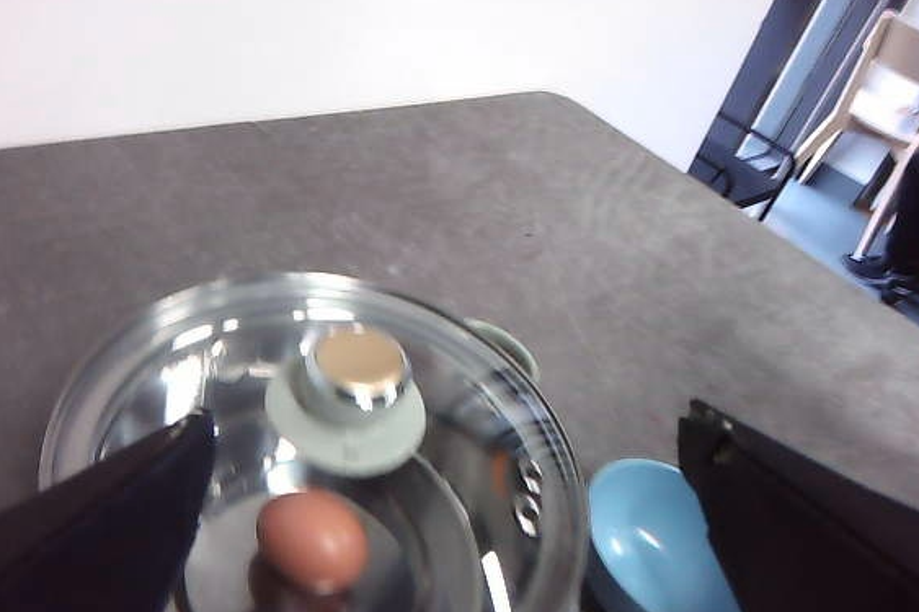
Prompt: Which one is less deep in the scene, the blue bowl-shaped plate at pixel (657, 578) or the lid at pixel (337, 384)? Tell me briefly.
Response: The lid is the nearer one.

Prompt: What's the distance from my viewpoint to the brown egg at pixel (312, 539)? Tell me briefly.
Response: Looks like 36.3 centimetres.

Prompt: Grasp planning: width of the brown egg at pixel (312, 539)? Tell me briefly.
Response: Looks like 5.7 centimetres.

